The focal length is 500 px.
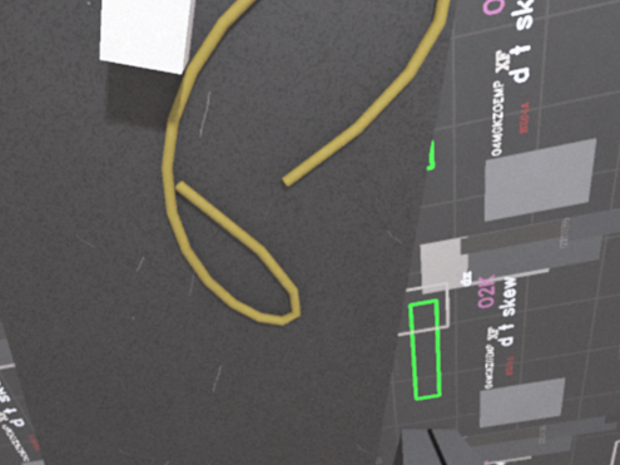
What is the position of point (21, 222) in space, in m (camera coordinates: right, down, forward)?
(-0.150, -0.005, 0.244)

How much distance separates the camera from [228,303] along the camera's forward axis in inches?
10.91

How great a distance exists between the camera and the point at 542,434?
14.36 inches

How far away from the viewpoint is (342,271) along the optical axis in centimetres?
28.3

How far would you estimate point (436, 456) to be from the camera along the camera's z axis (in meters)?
0.092

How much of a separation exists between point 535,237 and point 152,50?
21.8cm

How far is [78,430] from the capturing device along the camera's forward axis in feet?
1.028

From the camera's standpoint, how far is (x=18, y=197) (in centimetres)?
23.8

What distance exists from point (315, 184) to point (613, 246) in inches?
6.62

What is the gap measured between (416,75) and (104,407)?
266mm

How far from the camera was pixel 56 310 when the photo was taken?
0.886ft

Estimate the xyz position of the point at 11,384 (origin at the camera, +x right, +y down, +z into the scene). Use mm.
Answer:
(-187, 95, 291)

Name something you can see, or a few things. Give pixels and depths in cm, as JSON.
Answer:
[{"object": "block", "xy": [147, 19], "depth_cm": 18.4}]

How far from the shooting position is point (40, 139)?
22.7cm
